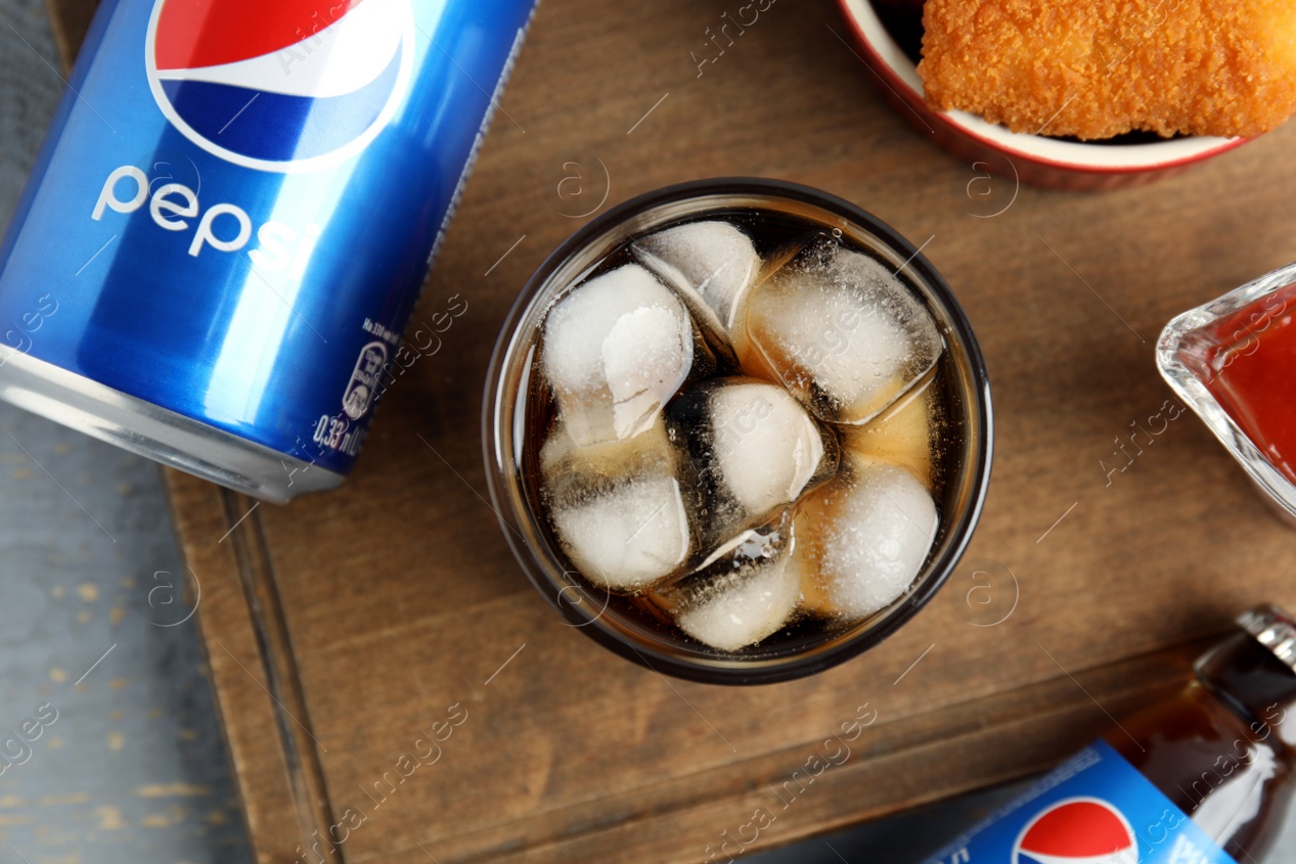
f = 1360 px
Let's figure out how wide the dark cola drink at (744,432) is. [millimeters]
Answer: 71 millimeters
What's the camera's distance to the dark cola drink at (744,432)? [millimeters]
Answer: 205 millimeters
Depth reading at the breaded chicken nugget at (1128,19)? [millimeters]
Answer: 208 millimeters
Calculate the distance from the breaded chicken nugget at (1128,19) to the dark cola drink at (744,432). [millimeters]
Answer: 86 millimeters
